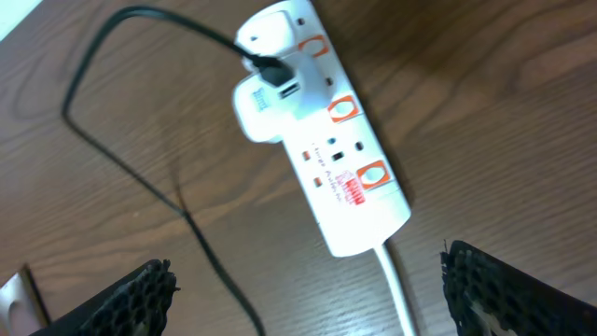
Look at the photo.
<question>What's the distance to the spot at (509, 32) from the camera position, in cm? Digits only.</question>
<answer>21.0</answer>
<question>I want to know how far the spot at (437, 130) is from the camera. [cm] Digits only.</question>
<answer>22.5</answer>
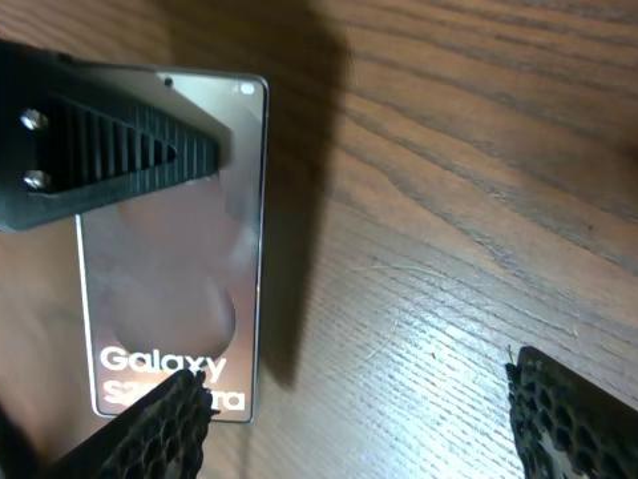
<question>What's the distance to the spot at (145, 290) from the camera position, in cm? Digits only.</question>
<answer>19.0</answer>
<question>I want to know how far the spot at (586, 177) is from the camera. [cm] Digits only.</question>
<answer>13.5</answer>
